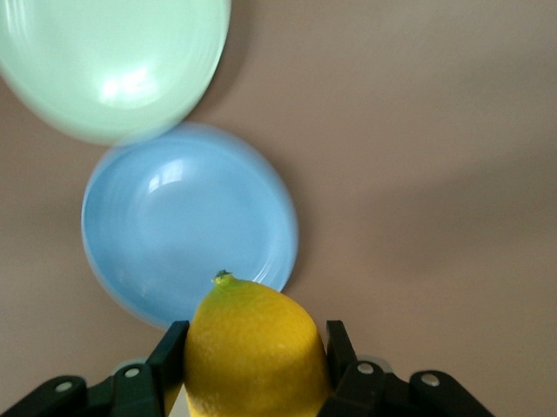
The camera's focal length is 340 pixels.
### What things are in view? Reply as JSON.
["mint green plate", "blue plate", "lemon", "black gripper fingers"]

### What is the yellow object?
A lemon

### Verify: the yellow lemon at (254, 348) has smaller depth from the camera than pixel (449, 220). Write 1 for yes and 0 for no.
1

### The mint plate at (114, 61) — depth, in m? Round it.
0.27 m.

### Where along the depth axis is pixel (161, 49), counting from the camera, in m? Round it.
That's 0.27 m.

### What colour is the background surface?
Brownish beige

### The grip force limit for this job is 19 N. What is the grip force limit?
19 N

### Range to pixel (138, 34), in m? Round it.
Roughly 0.27 m.

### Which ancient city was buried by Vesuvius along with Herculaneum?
Pompeii

